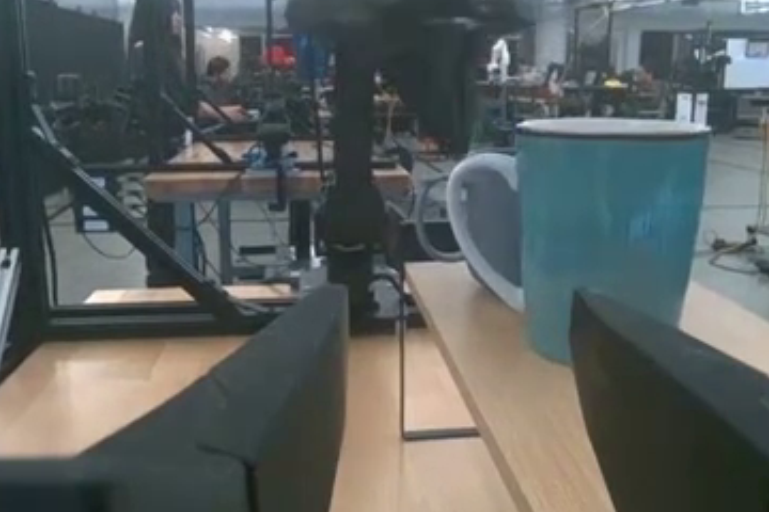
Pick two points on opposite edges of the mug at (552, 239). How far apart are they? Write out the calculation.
Actual span ≈ 12.8 cm
Edges: (456, 235), (693, 245)
Span in the image = √((693 - 456)² + (245 - 235)²) = 237 px
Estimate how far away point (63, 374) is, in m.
0.698
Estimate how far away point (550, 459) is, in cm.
26.9
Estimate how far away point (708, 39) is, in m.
5.500
